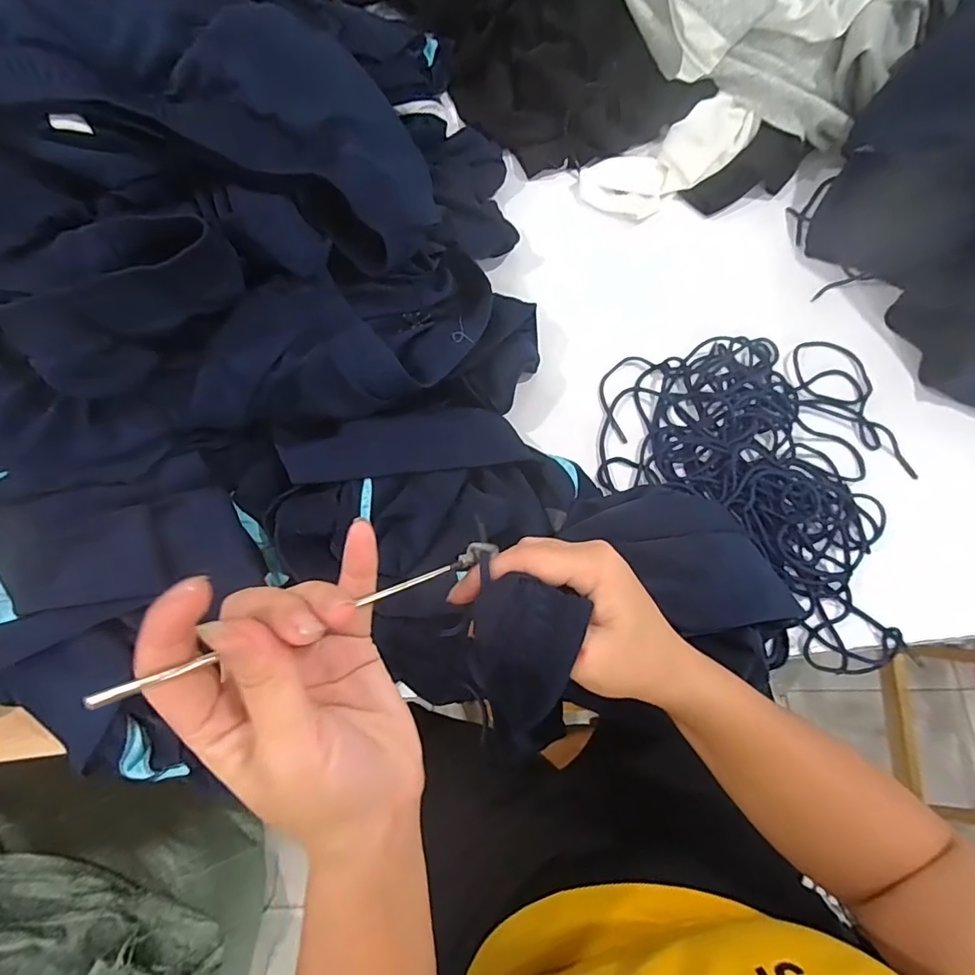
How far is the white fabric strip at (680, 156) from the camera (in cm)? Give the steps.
Edges: (591, 207), (755, 113)
Actual span ≈ 24.2 cm
Span in the image = √((755 - 591)² + (207 - 113)²) = 189 px
Focal length ≈ 520 px
Depth = focal length · actual span / span in the image = 520 · 24.2 / 189 = 66.6 cm
